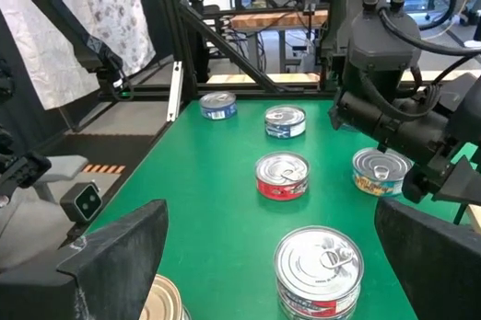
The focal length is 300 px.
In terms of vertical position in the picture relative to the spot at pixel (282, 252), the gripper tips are further up.
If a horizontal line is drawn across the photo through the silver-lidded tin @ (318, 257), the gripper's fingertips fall above it.
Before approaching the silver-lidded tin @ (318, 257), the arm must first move 2 in right and 5 in down.
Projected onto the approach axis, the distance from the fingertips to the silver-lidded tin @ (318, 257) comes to 6 in.
